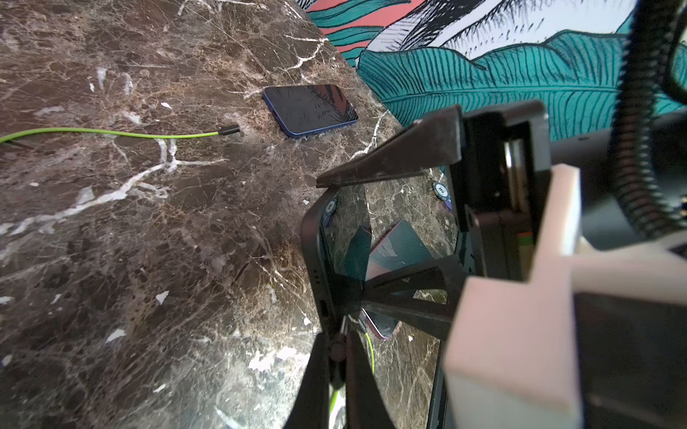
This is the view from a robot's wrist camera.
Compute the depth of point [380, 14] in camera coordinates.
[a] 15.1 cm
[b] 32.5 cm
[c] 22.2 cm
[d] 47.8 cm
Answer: [d]
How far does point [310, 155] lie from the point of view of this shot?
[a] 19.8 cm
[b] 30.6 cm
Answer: [b]
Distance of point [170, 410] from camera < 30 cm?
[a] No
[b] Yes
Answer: [b]
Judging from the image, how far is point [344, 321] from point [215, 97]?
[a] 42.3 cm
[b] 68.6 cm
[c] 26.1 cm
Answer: [c]
